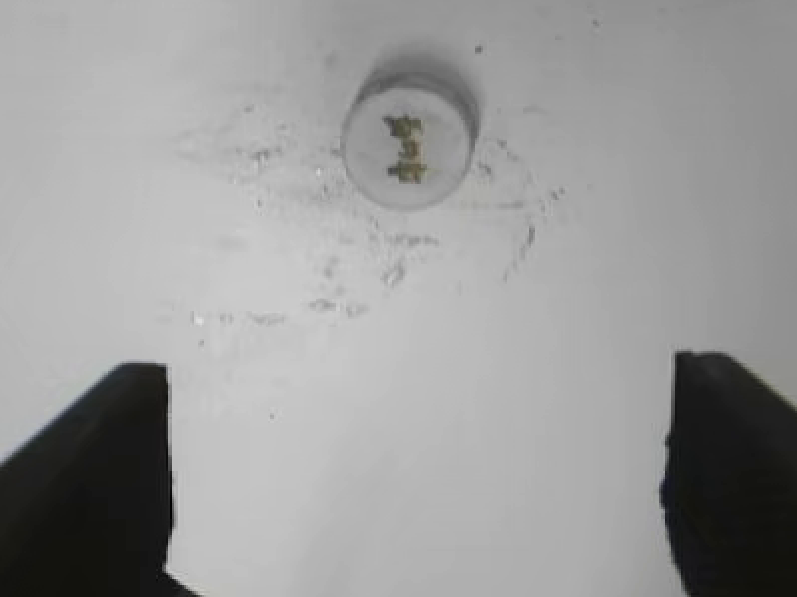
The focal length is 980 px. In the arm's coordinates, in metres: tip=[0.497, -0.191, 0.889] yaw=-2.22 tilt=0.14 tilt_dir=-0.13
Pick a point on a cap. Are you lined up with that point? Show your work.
Cap: at (410, 136)
Where the gripper would land: (444, 212)
Error right in the picture: about -0.008 m
Error up in the picture: about 0.017 m
Picture right, in the arm's axes = (cos(yaw), sin(yaw)) = (cos(-2.22), sin(-2.22)) = (-0.605, -0.797)
Picture up, in the arm's axes = (-sin(yaw), cos(yaw)) = (0.797, -0.605)
Move = error right * picture right + error up * picture up = -0.008 * (-0.605, -0.797) + 0.017 * (0.797, -0.605) = (0.018, -0.004) m
New position = tip + move = (0.497, -0.191) + (0.018, -0.004) = (0.515, -0.195) m
Distance to move = sqrt(0.018^2 + (-0.004)^2) = 0.018 m
Lined up (within 0.02 m)? 0.018 < 0.02, so yes
